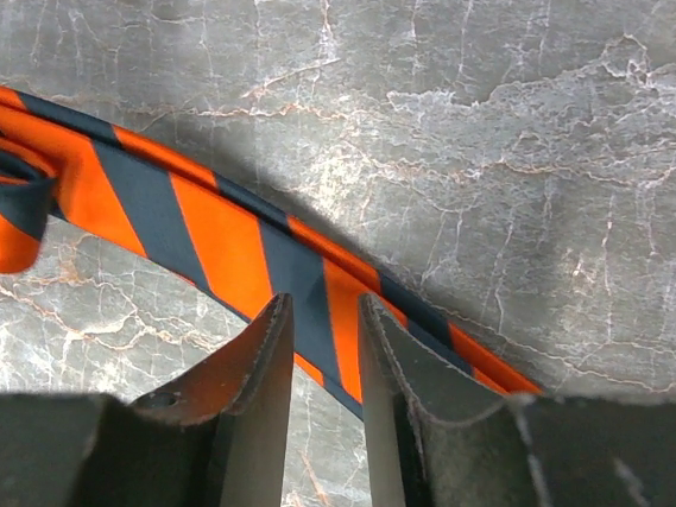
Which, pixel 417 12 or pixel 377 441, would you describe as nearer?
pixel 377 441

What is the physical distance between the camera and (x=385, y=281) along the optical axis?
16.0 cm

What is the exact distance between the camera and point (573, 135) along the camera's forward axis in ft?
0.47

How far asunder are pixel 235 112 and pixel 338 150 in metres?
0.04

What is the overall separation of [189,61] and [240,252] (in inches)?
2.84

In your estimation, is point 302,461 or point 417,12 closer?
point 417,12

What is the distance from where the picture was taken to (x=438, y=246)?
0.527 ft

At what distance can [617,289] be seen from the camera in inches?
5.76

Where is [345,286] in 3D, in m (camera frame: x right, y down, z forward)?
(0.002, 0.010, 0.161)

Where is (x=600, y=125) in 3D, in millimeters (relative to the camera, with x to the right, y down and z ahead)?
(72, -35, 141)

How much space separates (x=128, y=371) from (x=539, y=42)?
190 millimetres

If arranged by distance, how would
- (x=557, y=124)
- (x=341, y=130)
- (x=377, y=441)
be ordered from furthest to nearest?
1. (x=341, y=130)
2. (x=557, y=124)
3. (x=377, y=441)

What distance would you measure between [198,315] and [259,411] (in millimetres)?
120

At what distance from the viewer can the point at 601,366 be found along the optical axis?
151mm

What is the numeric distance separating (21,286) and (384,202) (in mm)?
167

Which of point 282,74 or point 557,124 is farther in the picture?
point 282,74

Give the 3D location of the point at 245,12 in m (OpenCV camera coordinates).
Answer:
(-0.031, -0.081, 0.170)

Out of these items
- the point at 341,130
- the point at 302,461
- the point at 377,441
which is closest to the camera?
the point at 377,441

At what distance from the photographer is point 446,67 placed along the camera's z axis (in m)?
0.15

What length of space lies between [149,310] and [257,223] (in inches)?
2.79

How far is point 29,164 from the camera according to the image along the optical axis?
0.476 ft

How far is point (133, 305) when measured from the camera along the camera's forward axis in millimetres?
204

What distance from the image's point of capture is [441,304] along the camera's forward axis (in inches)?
6.42
